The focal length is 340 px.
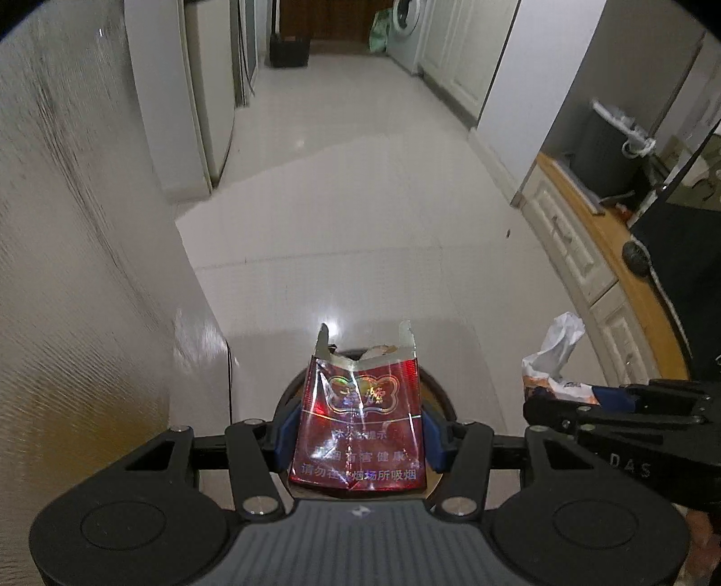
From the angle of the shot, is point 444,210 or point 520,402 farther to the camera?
point 444,210

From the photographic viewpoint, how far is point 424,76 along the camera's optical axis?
1.661 m

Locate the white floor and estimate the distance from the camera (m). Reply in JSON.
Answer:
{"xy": [361, 203], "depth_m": 1.002}

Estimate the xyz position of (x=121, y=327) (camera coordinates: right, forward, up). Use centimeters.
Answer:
(-19.7, 22.8, 0.2)

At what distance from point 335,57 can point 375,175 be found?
159.2 centimetres

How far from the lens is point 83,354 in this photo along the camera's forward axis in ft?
0.546

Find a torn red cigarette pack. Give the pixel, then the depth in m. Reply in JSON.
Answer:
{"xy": [358, 419], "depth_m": 0.124}

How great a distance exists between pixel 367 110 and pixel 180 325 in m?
1.449

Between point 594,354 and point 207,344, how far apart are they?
1017 millimetres

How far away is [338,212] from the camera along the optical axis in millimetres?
971

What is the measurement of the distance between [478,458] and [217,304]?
0.798 meters

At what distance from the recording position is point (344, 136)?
1203 mm

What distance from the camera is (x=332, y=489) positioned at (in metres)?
0.106

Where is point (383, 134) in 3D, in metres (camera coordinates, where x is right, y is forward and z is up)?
(0.100, 1.248, 0.825)

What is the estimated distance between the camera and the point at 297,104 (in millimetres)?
1335

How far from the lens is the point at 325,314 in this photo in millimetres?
797

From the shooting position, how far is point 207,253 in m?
0.845

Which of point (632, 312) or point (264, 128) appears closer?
point (632, 312)

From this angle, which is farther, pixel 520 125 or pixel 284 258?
pixel 520 125
